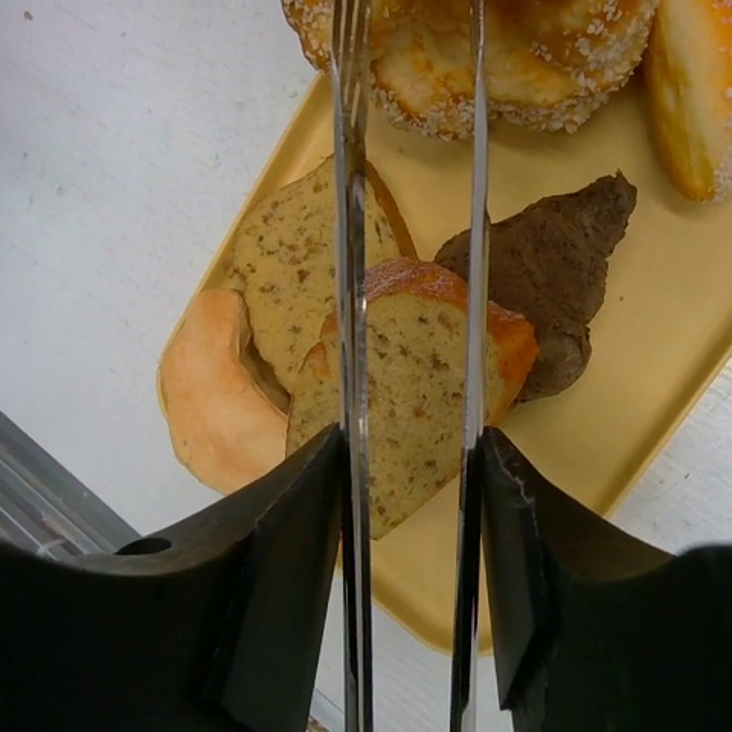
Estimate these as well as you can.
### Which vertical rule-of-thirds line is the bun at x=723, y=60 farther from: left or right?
Left.

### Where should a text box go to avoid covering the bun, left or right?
Left.

